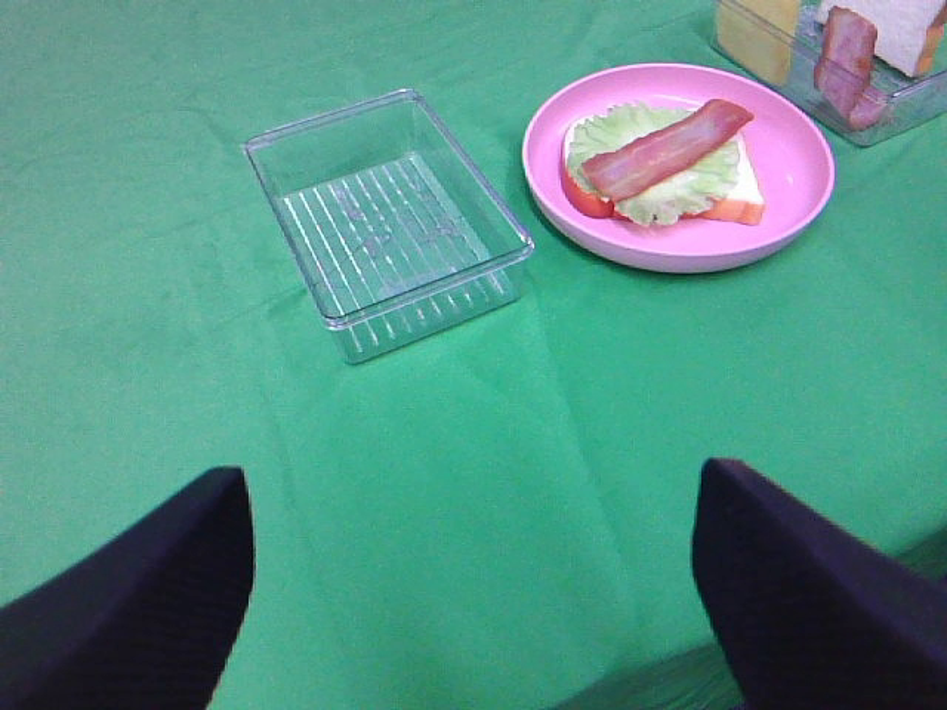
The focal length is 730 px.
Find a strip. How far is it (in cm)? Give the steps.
Position in the image: (656, 156)
Endpoints: (594, 185), (747, 111)
Span in the image = √((747 - 594)² + (185 - 111)²) = 170 px
True span ≈ 12.4 cm
Depth = focal length × true span / span in the image = 730 × 12.4 / 170 = 53.2 cm
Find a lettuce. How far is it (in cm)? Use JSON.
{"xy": [691, 191], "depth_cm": 49.4}
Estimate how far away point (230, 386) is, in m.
0.44
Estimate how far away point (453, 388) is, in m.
0.43
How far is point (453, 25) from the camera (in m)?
0.69
